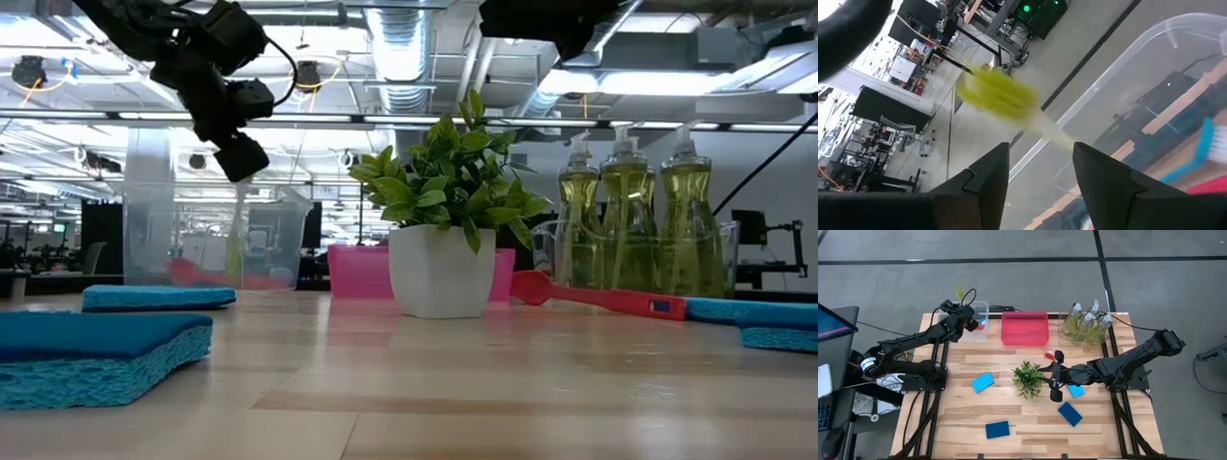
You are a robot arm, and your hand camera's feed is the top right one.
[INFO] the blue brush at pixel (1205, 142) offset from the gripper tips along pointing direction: 84 mm
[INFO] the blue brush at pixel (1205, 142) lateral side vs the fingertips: right
